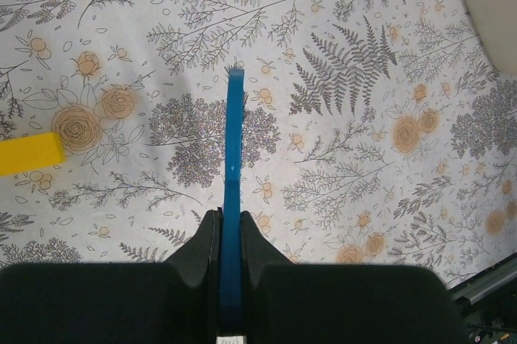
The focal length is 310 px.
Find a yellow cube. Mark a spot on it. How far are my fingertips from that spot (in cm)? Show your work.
Where the fingertips would meet: at (231, 214), depth ≈ 14.9 cm
Yellow cube: at (21, 153), depth ≈ 23.0 cm
Forward = object depth - fingertip depth = 23.0 - 14.9 = 8.1 cm
Right of the fingertips ≈ -15.9 cm
Down from the fingertips ≈ -3.5 cm
Straight-line distance = √(forward² + right² + down²) = √(8.1² + (-15.9)² + (-3.5)²) = 18.2 cm
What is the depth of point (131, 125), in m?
0.277
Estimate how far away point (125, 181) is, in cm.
28.0
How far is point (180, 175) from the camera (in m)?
0.296
